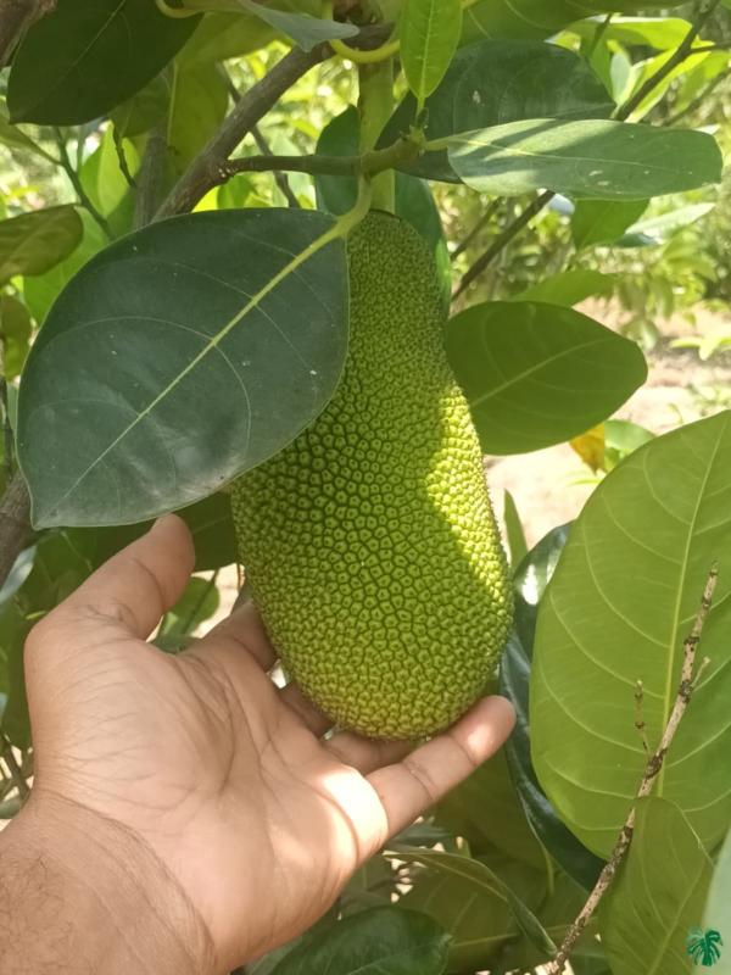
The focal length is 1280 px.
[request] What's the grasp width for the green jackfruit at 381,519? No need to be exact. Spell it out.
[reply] Ten centimetres
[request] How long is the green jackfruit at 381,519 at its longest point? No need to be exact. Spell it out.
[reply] Nineteen centimetres
